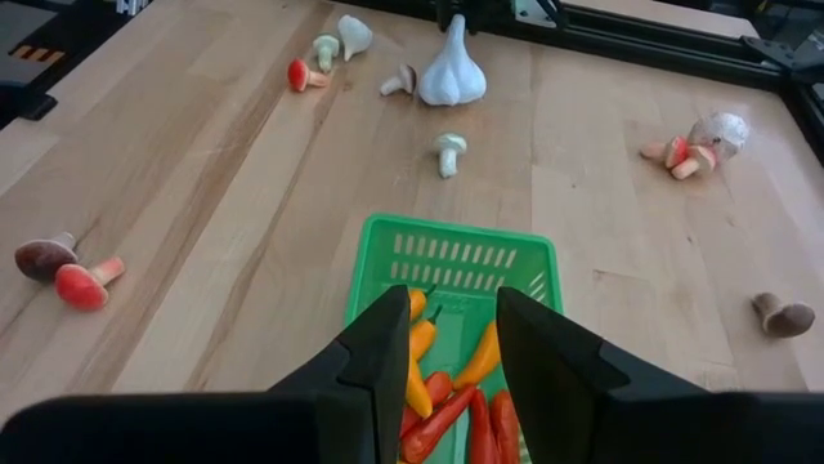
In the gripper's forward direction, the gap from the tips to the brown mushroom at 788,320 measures 5.8 inches.
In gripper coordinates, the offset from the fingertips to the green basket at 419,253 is 0.4 inches left, 1.8 inches down and 5.6 inches forward.
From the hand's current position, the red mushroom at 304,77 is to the left.
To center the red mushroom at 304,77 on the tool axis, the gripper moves 4.4 inches left and 2.2 inches up.
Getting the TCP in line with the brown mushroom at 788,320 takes 9.5 inches right and 3.8 inches down.
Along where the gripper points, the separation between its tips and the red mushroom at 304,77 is 11.9 inches.
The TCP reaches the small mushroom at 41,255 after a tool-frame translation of 9.0 inches left, 1.6 inches down and 4.9 inches forward.
